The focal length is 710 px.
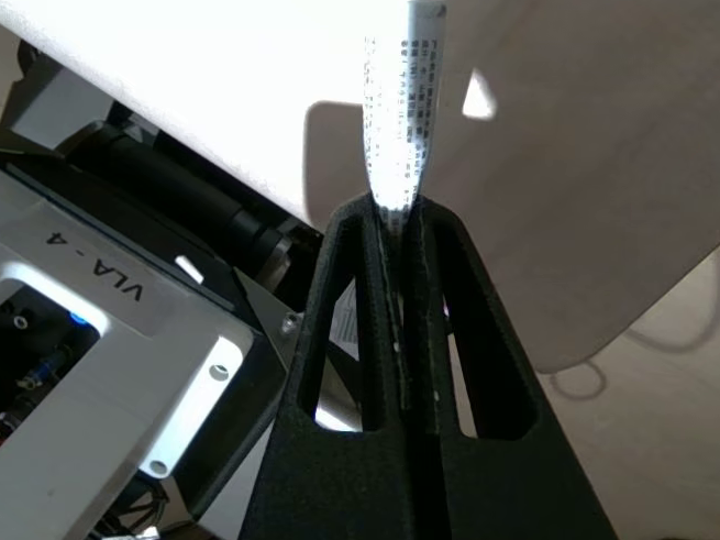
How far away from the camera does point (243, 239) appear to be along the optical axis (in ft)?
1.646

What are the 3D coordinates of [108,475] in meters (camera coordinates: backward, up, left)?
(-0.300, -0.087, 0.107)

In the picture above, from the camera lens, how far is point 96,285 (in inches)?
14.79

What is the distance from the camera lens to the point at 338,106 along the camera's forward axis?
16.5 cm

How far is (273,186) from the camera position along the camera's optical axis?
18.5cm

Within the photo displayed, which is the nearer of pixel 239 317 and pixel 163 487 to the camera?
pixel 239 317

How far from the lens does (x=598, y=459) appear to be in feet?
3.886

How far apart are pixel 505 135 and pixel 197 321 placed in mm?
274

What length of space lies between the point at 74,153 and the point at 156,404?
0.708ft

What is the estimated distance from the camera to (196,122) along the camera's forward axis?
178mm

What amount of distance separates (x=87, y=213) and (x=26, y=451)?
0.159 m

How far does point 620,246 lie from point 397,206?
7.3 cm

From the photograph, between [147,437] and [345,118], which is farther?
[147,437]

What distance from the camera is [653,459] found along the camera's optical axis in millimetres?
1152

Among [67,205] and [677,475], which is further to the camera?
[677,475]

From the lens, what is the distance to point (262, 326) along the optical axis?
421mm

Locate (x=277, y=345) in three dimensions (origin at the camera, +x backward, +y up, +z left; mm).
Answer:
(-415, -44, 48)
